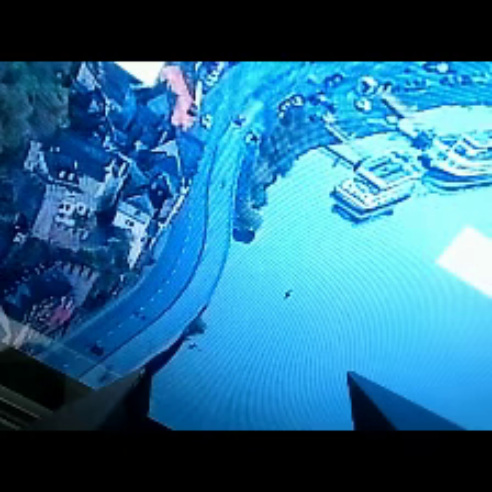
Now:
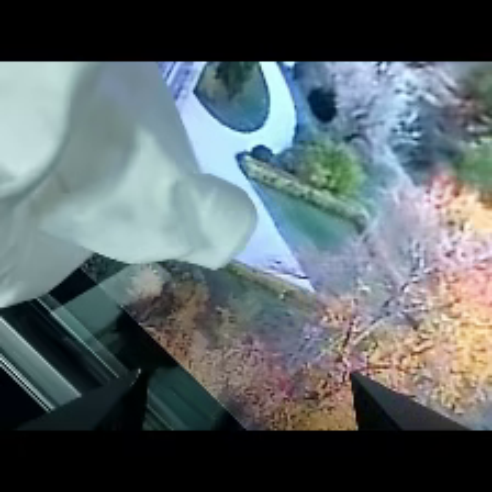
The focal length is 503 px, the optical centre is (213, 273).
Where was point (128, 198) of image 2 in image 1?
out of view
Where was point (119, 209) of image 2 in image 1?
out of view
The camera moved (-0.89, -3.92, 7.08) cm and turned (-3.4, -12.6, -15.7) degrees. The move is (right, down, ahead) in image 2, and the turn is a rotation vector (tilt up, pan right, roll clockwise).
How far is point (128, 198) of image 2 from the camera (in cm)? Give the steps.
Match in image 1: out of view, so can't triangulate
Depth by eye ≈ 22.5 cm
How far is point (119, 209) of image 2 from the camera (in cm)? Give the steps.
Match in image 1: out of view, so can't triangulate
Depth by eye ≈ 22.7 cm
